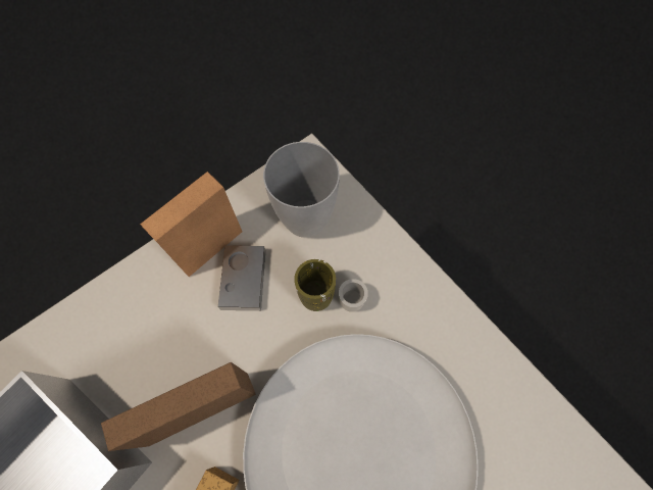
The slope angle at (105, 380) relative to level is 0°.
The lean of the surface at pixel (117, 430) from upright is 90°.
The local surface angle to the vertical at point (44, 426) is 90°.
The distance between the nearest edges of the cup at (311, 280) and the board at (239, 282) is 5.0 cm.
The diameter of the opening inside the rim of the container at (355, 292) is 2.9 cm.
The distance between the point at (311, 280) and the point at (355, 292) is 6.3 cm.
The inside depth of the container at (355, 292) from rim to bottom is 3.1 cm.
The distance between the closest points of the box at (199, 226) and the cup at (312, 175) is 4.8 cm.
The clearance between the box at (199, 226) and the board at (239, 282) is 0.6 cm.
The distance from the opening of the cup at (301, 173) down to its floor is 12.4 cm.
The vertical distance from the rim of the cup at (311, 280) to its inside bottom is 7.0 cm.
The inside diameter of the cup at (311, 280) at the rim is 4.3 cm.
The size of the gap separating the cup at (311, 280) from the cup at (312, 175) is 4.8 cm.
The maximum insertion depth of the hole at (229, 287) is 0.5 cm.
